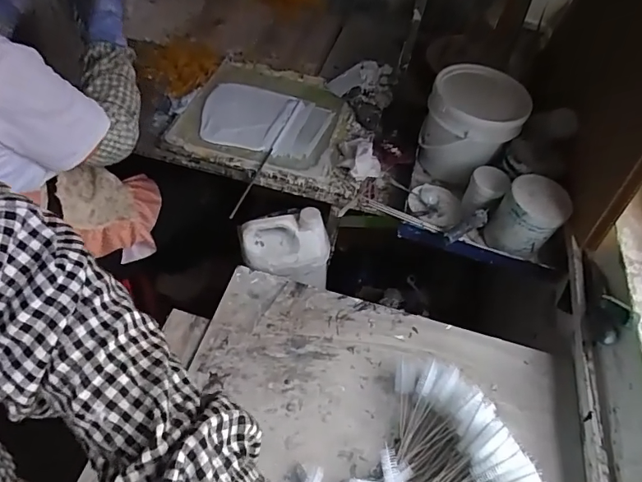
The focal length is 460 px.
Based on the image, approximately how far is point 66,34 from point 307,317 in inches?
28.14

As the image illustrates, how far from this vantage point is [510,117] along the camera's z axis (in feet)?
2.750

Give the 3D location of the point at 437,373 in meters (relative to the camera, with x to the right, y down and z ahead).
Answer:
(0.169, 0.191, 0.669)

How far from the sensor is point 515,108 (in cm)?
84.0

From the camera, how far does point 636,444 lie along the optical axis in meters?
0.568

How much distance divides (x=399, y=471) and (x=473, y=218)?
464mm

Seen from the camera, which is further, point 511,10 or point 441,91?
point 511,10

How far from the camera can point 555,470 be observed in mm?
649

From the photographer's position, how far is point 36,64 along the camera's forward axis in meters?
0.617

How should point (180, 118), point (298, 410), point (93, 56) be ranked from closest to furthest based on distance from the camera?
point (298, 410) < point (93, 56) < point (180, 118)

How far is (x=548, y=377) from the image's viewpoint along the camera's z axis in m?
0.722

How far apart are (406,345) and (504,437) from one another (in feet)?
0.710

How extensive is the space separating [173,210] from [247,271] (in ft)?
1.408

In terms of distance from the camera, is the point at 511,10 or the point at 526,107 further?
the point at 511,10

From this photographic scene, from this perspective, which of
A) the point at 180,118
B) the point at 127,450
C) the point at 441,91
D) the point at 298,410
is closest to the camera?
the point at 127,450

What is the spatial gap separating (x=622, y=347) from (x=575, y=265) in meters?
0.195

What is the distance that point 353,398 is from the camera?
68.6 centimetres

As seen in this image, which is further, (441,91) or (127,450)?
(441,91)

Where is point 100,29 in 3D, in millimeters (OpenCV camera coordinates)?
(-368, -354, 772)

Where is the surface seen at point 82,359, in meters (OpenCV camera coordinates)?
(-0.145, 0.072, 0.282)

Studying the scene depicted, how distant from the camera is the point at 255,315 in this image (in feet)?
2.473

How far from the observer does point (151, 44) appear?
117.8cm

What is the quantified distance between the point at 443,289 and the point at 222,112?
0.716 m
